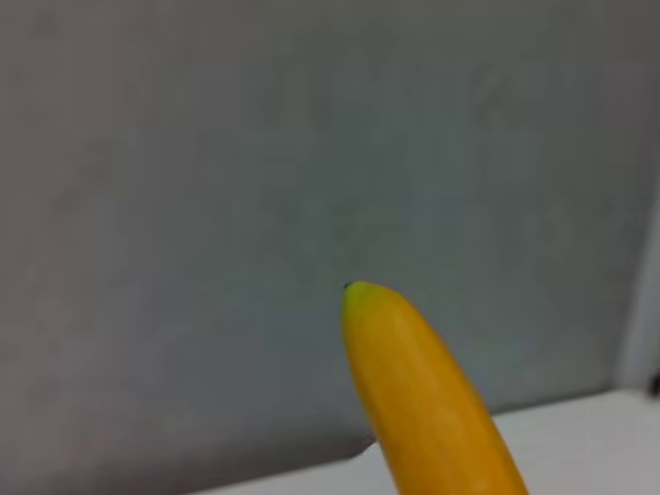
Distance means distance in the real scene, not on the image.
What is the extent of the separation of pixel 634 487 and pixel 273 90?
501 mm

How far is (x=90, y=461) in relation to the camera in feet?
1.88

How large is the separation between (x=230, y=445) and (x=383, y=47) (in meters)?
0.40

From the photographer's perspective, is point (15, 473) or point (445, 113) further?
point (445, 113)

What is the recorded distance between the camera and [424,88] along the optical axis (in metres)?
0.61

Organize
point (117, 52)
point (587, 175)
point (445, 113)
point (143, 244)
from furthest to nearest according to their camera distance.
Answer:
point (587, 175) > point (445, 113) > point (143, 244) > point (117, 52)

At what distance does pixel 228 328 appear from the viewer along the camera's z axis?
23.50 inches

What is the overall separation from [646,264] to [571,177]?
0.18m

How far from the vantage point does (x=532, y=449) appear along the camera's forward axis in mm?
684

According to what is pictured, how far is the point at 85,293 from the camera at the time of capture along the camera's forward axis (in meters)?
0.53

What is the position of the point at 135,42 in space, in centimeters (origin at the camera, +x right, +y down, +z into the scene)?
(-14.8, -15.6, 49.7)

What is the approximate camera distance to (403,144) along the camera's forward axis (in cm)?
61.7

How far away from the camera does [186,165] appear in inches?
21.21

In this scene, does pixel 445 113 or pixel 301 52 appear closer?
pixel 301 52

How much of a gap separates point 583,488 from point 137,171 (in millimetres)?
498

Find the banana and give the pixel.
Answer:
(428,404)

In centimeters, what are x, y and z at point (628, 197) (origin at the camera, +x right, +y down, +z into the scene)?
(34.2, -5.7, 75.2)

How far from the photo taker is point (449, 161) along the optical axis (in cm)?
64.3
